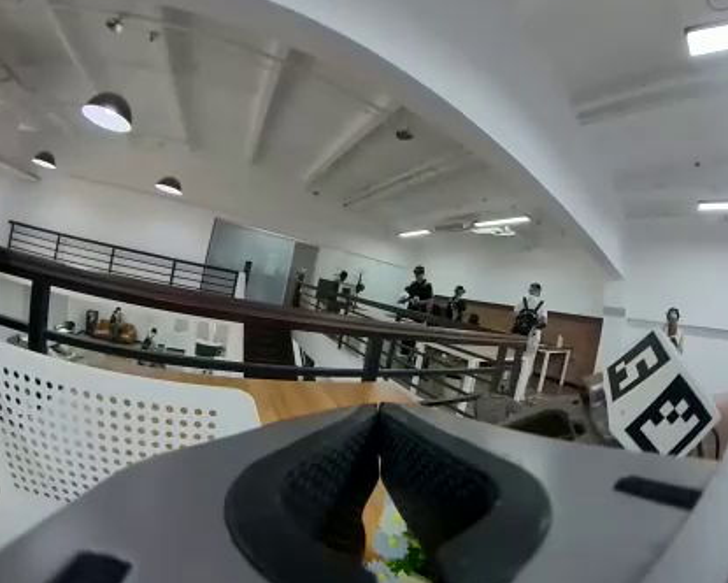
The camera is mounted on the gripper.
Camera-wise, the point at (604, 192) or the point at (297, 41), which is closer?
The point at (297, 41), it seems.
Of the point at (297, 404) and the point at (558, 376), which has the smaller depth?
The point at (297, 404) is nearer.
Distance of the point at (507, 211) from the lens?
4.74m.
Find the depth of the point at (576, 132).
Approximately 2.02m.
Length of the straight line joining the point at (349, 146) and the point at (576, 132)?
Roughly 3.34m.
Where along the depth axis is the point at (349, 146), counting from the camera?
The camera is 4.11m from the point at (349, 146).
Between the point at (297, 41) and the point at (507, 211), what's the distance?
My estimate is 5.04m.
